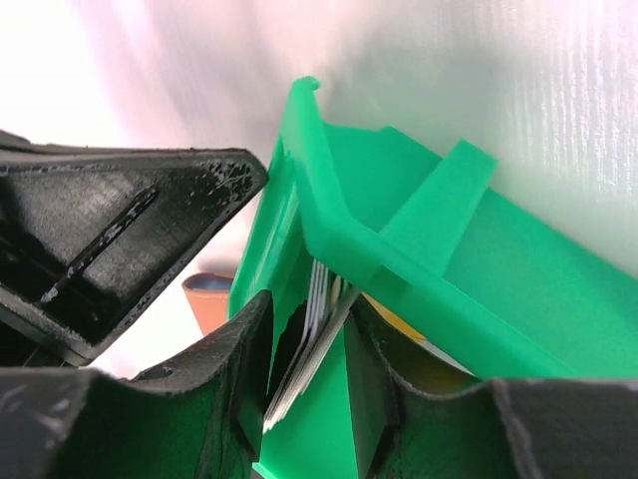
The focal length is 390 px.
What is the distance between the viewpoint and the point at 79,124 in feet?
0.79

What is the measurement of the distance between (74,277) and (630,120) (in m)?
0.17

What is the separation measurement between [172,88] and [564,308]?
185 mm

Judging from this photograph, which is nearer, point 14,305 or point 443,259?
point 443,259

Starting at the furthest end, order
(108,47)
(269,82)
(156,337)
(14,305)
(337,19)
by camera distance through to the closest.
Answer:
(156,337)
(108,47)
(269,82)
(337,19)
(14,305)

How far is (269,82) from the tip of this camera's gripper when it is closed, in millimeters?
87

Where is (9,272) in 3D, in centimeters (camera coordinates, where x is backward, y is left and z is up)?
(-11.4, 9.2, -0.9)

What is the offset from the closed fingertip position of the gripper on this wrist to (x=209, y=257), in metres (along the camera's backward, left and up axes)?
(-0.086, 0.062, 0.011)

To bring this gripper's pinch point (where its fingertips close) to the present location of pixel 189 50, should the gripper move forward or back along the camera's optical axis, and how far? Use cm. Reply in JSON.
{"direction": "forward", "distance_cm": 2.2}

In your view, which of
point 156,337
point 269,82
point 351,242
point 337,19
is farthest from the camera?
point 156,337

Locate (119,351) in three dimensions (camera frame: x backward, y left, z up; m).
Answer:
(-0.396, 0.204, -0.111)

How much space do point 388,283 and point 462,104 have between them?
74 millimetres

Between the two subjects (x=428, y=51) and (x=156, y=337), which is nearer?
(x=428, y=51)

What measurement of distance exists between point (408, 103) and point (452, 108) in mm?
15

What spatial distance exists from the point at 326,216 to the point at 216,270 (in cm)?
16.7

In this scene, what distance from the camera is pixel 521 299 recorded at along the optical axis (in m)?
0.11

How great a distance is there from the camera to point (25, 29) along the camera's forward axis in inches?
8.83

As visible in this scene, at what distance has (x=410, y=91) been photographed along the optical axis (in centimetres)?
13.1

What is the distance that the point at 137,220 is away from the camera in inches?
4.86

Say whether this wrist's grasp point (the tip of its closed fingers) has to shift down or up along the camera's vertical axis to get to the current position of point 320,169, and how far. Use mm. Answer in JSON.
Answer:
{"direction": "up", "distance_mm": 38}

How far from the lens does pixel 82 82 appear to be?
22.0 cm

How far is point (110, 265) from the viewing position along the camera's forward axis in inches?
4.91

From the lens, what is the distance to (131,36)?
0.604ft

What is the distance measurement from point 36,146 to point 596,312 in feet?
0.61

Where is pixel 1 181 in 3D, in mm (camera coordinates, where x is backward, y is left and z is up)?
(-109, 90, 17)

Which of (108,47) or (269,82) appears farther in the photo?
(108,47)

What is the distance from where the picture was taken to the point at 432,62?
4.86 inches
